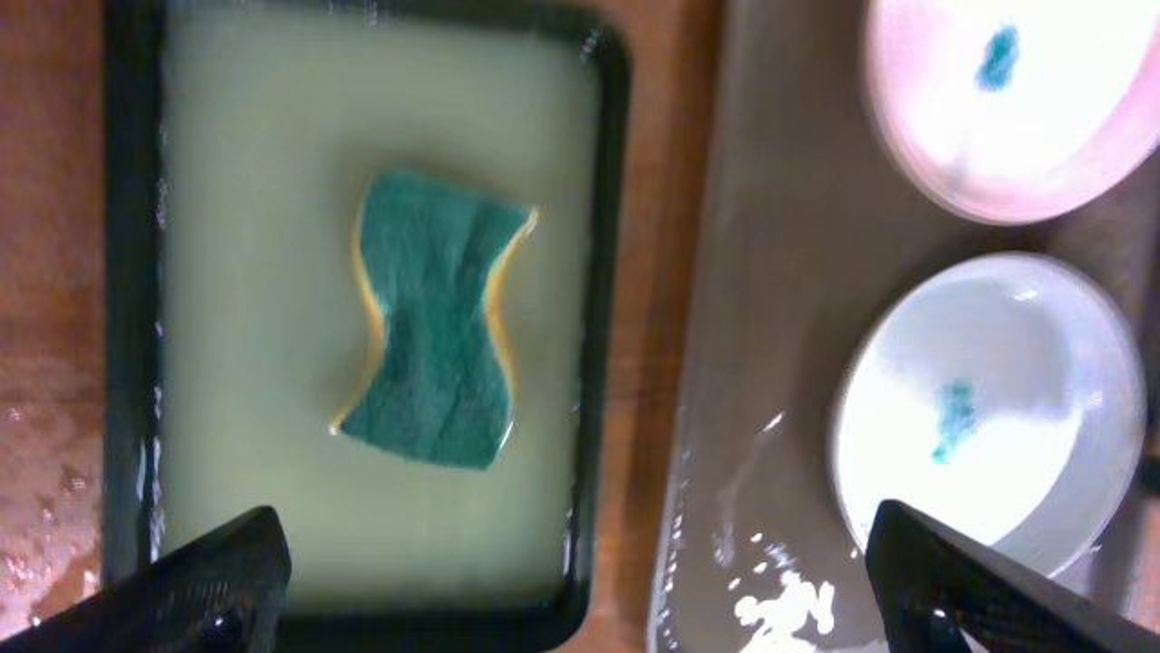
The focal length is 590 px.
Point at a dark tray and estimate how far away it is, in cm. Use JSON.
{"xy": [762, 363], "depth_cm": 30.5}
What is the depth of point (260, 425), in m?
0.25
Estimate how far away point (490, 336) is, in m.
0.26
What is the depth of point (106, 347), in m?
0.21
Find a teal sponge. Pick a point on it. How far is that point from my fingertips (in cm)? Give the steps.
Where the fingertips would meet: pixel (579, 536), depth ≈ 9.5 cm
Teal sponge: pixel (437, 316), depth ≈ 24.6 cm
Forward = object depth − fingertip depth = 24.6 − 9.5 = 15.1 cm
Right of the fingertips ≈ -6.1 cm
Down from the fingertips ≈ -3.8 cm
Straight-line distance = √(forward² + right² + down²) = √(15.1² + (-6.1)² + (-3.8)²) = 16.7 cm
